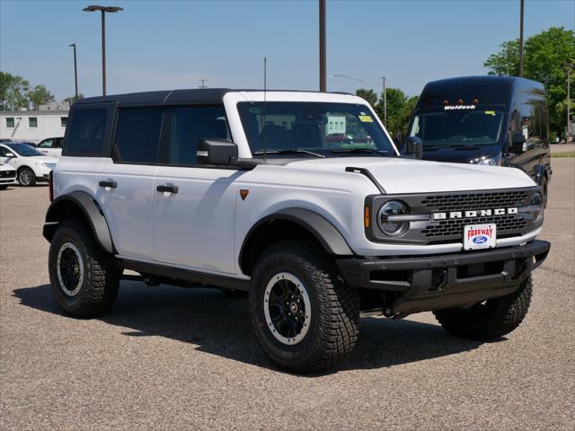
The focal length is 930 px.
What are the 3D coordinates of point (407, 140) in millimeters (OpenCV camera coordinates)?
(1011, -632, 7840)

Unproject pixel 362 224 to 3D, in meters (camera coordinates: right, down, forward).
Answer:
(0.46, 0.06, 5.70)

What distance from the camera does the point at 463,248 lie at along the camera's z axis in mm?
5961

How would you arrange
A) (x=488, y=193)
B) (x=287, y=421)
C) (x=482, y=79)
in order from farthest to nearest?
1. (x=482, y=79)
2. (x=488, y=193)
3. (x=287, y=421)

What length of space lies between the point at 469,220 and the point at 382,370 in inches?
45.6

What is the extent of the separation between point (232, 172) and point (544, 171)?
45.4 ft

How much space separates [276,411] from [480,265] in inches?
68.1

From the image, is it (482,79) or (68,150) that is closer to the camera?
(68,150)

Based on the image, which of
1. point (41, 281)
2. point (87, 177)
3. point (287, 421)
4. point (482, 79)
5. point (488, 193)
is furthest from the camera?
point (482, 79)

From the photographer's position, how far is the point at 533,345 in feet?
22.8

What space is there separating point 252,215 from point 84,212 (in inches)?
84.0

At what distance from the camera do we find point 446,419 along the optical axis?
5.03 metres

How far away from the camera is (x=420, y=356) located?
6.62m

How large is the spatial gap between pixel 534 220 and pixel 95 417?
3323 millimetres

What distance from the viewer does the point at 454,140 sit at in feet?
54.8

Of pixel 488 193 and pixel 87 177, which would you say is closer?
pixel 488 193

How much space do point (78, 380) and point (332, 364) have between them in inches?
64.3

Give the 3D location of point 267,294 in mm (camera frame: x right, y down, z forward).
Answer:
(-136, 534, 6242)

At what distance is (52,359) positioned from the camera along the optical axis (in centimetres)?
656

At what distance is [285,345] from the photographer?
6.14 meters

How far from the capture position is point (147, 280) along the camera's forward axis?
25.7ft

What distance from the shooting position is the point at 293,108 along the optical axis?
23.7 feet

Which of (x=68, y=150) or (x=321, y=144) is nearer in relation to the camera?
(x=321, y=144)
